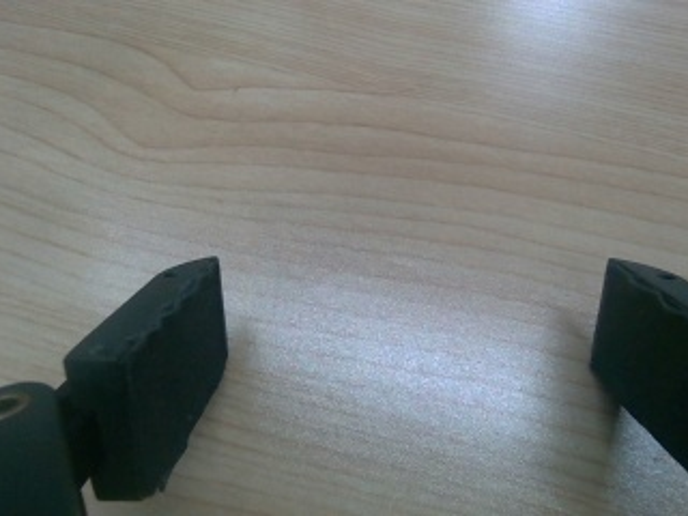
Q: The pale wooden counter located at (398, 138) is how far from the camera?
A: 0.134 metres
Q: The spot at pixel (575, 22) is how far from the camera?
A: 0.154 metres
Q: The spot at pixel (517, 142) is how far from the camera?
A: 0.132 metres
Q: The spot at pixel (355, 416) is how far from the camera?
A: 0.100 metres
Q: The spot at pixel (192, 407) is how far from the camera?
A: 0.078 metres
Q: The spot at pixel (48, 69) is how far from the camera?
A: 0.153 metres
